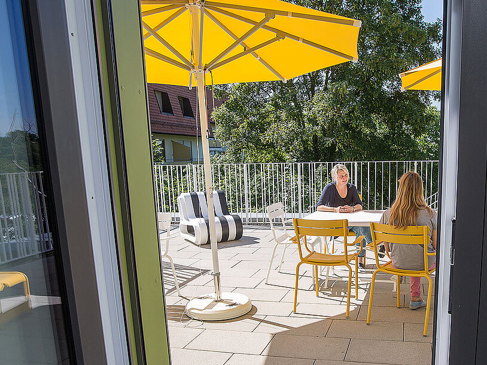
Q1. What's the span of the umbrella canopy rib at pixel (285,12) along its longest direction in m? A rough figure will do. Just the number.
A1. 1.3

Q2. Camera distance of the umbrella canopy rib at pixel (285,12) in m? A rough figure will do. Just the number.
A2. 4.1

